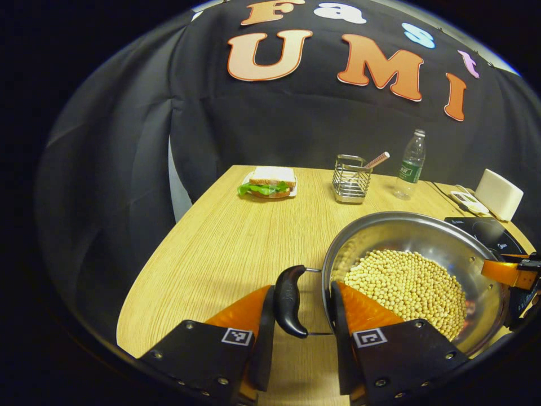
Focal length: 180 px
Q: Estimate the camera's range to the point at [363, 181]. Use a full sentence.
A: The distance from the camera to the point at [363, 181] is 38.4 centimeters.
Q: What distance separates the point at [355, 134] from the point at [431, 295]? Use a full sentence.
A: Going straight from the point at [355, 134] to the point at [431, 295] covers 64.1 centimeters.
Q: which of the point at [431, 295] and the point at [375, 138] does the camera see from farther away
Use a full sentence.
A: Between the point at [431, 295] and the point at [375, 138], the greater distance from the camera belongs to the point at [375, 138].
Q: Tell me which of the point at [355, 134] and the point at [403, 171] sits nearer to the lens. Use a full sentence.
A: Of the point at [355, 134] and the point at [403, 171], the one in front from the camera's view is the point at [403, 171].
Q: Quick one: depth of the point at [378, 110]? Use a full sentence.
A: From the lens, the point at [378, 110] is about 50.2 centimeters away.
